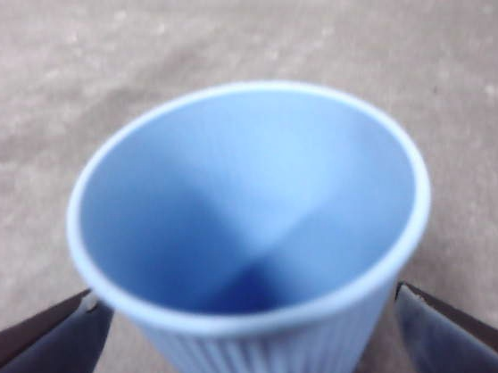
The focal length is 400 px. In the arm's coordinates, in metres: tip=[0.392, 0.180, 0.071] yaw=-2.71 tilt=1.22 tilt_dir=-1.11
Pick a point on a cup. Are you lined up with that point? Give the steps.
Cup: at (248, 220)
Going straight down, the gripper lands at: (264, 370)
Offset right in the image ~ -0.003 m
Offset up in the image ~ 0.028 m
Image right, in the arm's axes = (cos(yaw), sin(yaw)) = (cos(-2.71), sin(-2.71)) = (-0.908, -0.418)
Image up, in the arm's axes = (-sin(yaw), cos(yaw)) = (0.418, -0.908)
Move = offset right * image right + offset up * image up = -0.003 * (-0.908, -0.418) + 0.028 * (0.418, -0.908) = (0.014, -0.024) m
Target = tip + move = (0.392, 0.180) + (0.014, -0.024) = (0.406, 0.156) m
Length of the move = sqrt(0.014**2 + (-0.024)**2) = 0.028 m
Lined up (within 0.02 m)? 0.028 >= 0.02, so no
